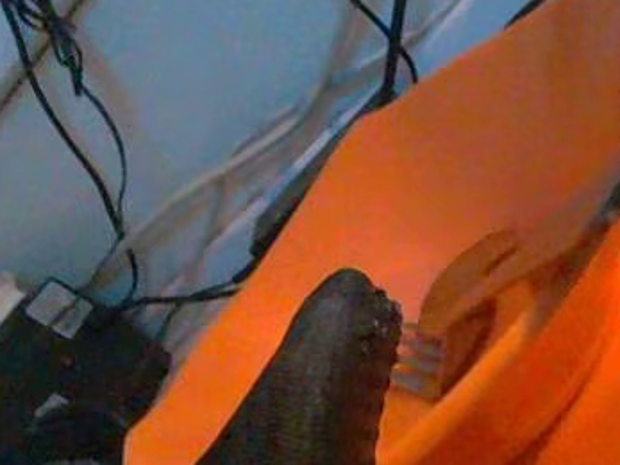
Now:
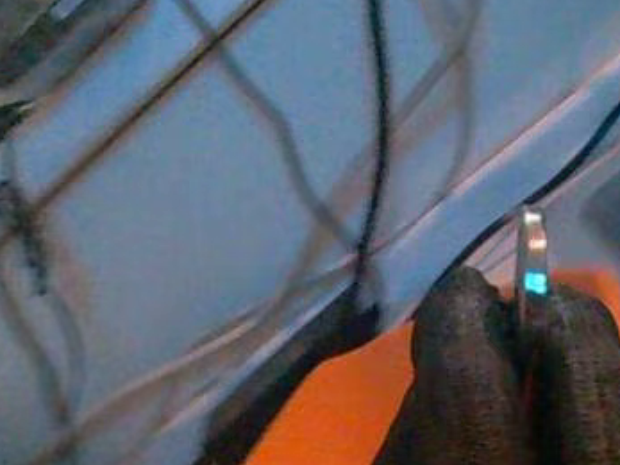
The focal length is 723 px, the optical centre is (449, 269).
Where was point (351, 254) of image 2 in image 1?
[383, 49]
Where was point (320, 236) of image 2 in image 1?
[351, 26]
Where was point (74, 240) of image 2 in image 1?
[105, 44]
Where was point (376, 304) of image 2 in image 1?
hidden
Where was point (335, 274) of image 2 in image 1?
[369, 70]
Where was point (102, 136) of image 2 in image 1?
out of view
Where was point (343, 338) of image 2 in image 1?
hidden
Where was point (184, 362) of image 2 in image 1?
[229, 167]
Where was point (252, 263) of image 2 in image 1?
[286, 60]
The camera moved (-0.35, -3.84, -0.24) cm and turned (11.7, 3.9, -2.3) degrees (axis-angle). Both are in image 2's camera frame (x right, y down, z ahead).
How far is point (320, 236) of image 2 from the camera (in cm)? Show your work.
Match in image 1: (351, 26)
Lens distortion: small
With the camera's turn undone = (351, 26) rotated by (-11.7, -3.9, 2.3) degrees = (313, 176)
Shift in y = 176 - 236 = -60 px
Pixels from centre = 176 - 269 = -93 px
Depth = (focal length * move down - pixels from centre * move ahead) / shift = (723 * (-3.84) - (-93) * (-0.24)) / (-60) = (-2776.32 - 22.32) / (-60) = -2798.64 / (-60) = 46.6 cm
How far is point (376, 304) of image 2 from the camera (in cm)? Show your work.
Match in image 1: hidden, so can't triangulate
Estimated depth ≈ 45.6 cm
